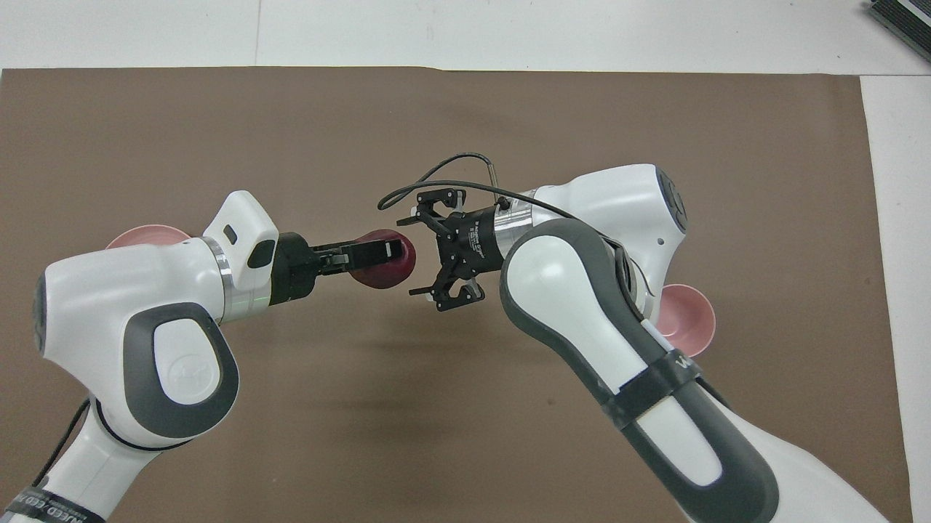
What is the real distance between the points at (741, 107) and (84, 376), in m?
1.05
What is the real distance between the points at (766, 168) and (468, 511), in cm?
80.2
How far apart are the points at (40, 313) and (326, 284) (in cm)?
50.1
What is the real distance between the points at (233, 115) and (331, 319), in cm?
42.1
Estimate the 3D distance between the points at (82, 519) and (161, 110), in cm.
74.5
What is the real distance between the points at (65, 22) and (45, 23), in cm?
4.0
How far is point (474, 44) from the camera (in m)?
0.94
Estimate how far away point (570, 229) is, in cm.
39.9
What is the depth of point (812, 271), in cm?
88.5
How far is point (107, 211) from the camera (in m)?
0.89
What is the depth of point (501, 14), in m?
0.96
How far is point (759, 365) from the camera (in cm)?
85.9
